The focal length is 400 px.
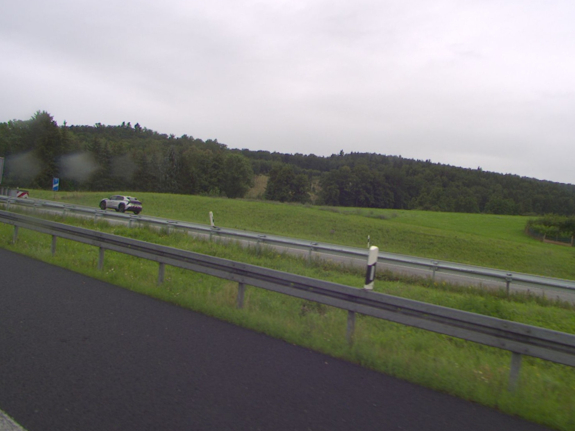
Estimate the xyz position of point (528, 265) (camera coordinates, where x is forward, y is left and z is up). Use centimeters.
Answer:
(2715, -1695, -340)

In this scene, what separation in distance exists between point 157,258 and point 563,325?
732cm

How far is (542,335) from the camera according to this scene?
6.39 meters

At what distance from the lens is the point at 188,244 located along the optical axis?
1139cm

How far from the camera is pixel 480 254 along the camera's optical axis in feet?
96.4

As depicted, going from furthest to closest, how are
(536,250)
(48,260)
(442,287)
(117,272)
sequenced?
(536,250) > (442,287) > (48,260) > (117,272)

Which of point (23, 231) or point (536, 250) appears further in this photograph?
point (536, 250)

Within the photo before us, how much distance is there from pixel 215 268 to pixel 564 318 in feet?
20.9

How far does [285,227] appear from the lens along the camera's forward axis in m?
38.0

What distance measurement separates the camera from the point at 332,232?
35.5m

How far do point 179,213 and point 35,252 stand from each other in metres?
36.0

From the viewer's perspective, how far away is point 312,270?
1077cm

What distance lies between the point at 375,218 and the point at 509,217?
27.6 metres

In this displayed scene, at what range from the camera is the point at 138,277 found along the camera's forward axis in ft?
27.3

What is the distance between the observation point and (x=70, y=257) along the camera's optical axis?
1005 cm

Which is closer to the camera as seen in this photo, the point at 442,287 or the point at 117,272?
the point at 117,272

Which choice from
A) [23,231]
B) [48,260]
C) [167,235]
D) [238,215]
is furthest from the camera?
[238,215]

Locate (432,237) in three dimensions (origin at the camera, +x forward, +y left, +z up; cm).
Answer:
(3281, -1213, -172)

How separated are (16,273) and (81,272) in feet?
3.66

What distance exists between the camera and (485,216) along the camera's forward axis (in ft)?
194

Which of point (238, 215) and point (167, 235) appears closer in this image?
point (167, 235)

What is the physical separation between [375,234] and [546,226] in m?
20.5

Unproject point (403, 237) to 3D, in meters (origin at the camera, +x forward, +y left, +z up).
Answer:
(33.47, -9.84, -1.76)
